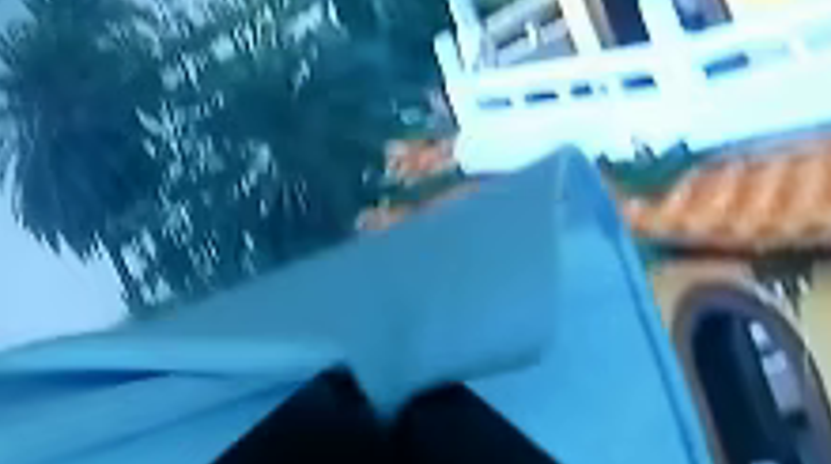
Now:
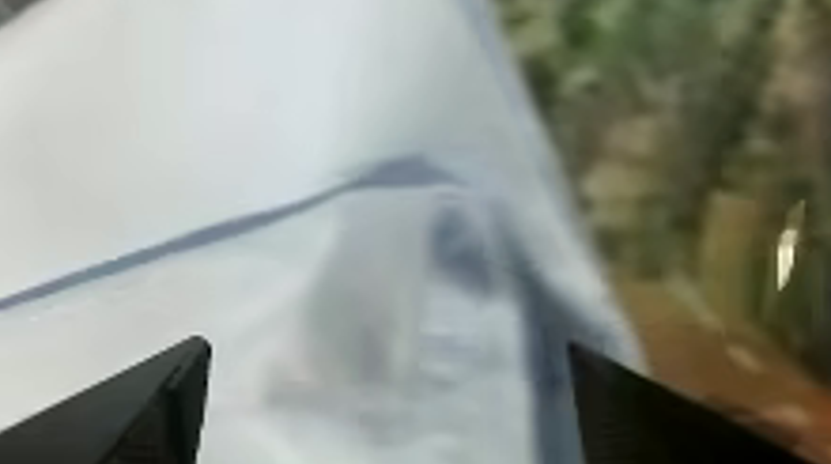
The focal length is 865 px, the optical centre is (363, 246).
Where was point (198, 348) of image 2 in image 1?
on the gripper
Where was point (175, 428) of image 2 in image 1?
on the gripper
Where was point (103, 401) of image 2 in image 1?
on the gripper
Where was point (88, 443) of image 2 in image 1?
on the gripper
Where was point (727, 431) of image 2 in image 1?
on the gripper
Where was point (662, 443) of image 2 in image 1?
on the gripper
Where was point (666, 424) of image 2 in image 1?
on the gripper
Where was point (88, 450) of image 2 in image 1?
on the gripper
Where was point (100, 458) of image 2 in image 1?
on the gripper
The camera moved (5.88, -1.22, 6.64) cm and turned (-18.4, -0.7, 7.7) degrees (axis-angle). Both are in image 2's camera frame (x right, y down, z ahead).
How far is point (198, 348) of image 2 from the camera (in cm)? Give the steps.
Match in image 1: it moves with the camera, so can't triangulate
Depth by eye ≈ 16.0 cm
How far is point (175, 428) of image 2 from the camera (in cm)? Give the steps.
Match in image 1: it moves with the camera, so can't triangulate
Depth by eye ≈ 14.9 cm
